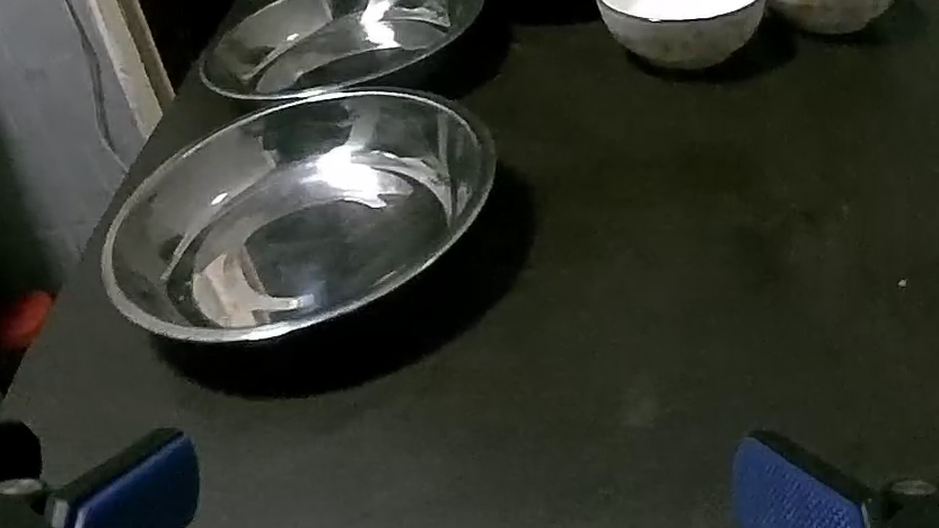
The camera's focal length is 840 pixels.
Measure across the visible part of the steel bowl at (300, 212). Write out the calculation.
Real size ≈ 16.2 cm
Edges: (104, 278), (493, 149)
Apparent size = √((493 - 104)² + (278 - 149)²) = 410 px
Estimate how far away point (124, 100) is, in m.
1.177
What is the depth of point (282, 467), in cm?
25.9
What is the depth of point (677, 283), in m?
0.296
